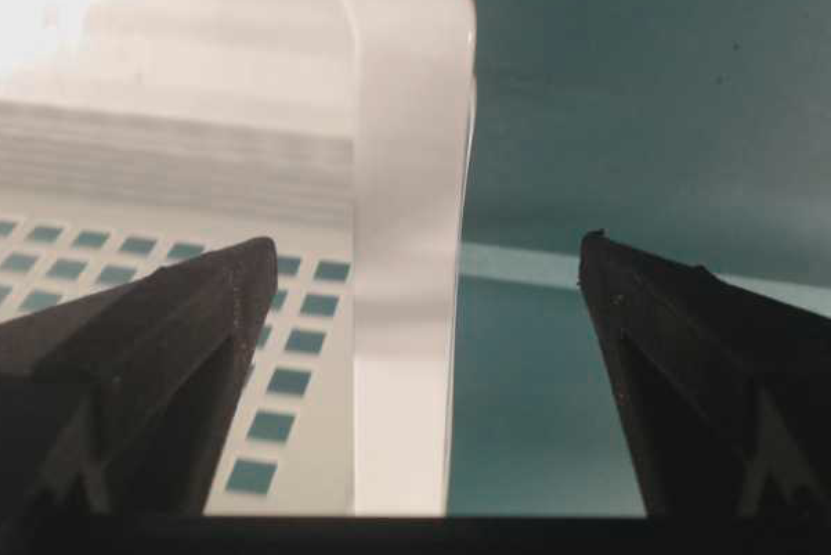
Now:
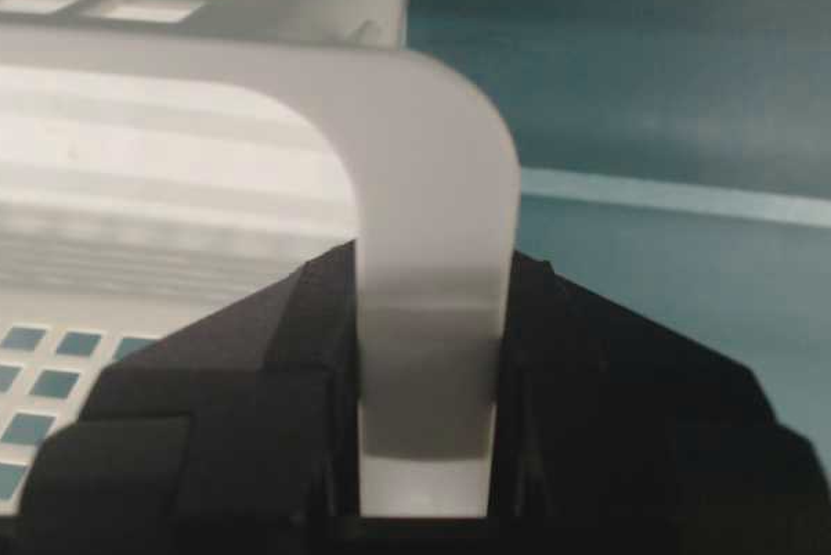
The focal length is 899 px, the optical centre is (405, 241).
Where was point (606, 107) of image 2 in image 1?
[705, 181]
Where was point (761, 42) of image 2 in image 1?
out of view
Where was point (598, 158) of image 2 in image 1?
[692, 249]
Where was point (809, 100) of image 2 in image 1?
out of view
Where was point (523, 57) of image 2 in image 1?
[583, 112]
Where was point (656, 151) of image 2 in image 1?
[778, 241]
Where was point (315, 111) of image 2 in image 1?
moved
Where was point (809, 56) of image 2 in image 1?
out of view
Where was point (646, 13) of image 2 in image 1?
[767, 49]
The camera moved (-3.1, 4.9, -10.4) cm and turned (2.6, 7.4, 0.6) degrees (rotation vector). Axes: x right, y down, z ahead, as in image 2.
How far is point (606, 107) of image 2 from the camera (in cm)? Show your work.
Match in image 1: (705, 181)
Lens distortion: small
With the camera's turn undone = (705, 181) rotated by (-2.6, -7.4, -0.6) degrees = (580, 221)
Shift in y = 221 - 107 = 114 px
Pixels from centre = 221 - 241 = -20 px
Depth = (focal length × move down - pixels from centre × move ahead) / shift = (899 × 4.9 - (-20) × (-10.4)) / 114 = (4405.1 - 208) / 114 = 4197.1 / 114 = 36.8 cm
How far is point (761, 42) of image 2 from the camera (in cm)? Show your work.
Match in image 1: out of view, so can't triangulate
Depth by eye ≈ 35.5 cm
